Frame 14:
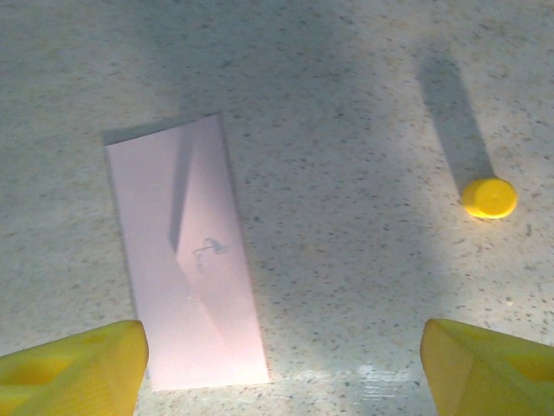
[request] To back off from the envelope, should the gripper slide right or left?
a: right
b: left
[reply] a
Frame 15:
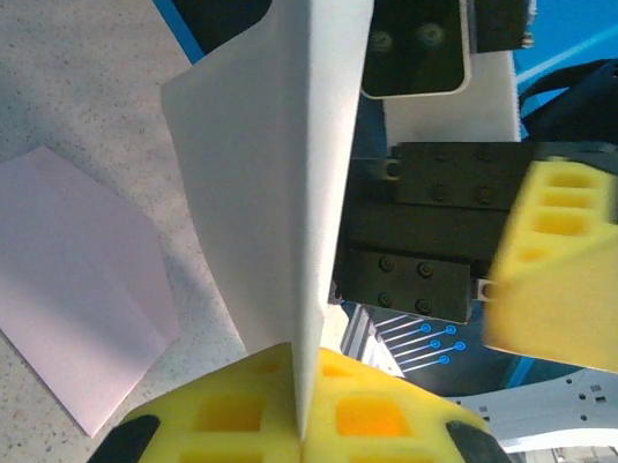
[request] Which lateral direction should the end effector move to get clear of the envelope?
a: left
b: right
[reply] b
